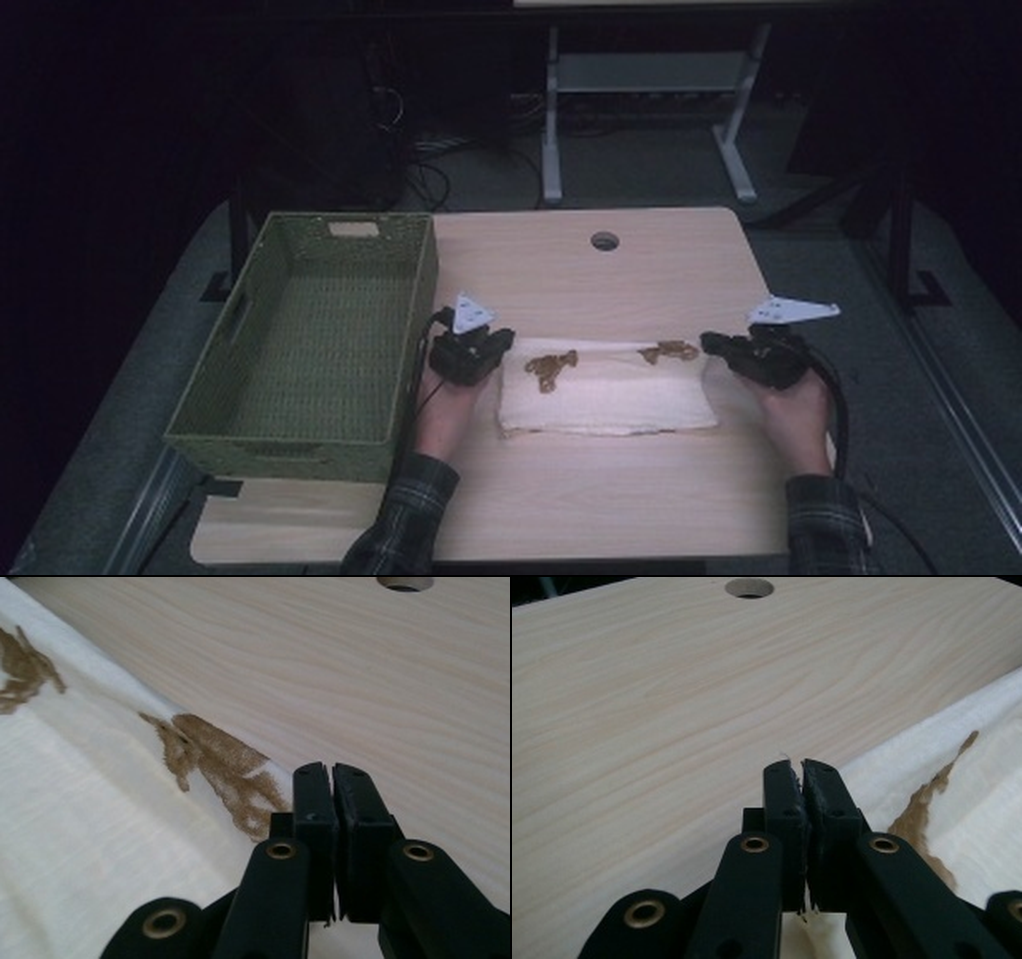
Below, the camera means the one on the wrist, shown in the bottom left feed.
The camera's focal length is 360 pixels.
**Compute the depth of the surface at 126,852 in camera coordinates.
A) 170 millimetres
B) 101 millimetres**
A

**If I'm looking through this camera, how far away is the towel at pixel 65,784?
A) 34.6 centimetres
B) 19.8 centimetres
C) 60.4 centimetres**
B

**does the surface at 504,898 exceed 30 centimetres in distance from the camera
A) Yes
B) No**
B

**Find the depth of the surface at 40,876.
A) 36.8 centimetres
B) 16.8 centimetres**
B

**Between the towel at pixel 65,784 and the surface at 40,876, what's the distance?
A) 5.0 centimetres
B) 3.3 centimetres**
A

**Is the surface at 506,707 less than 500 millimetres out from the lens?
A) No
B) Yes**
B

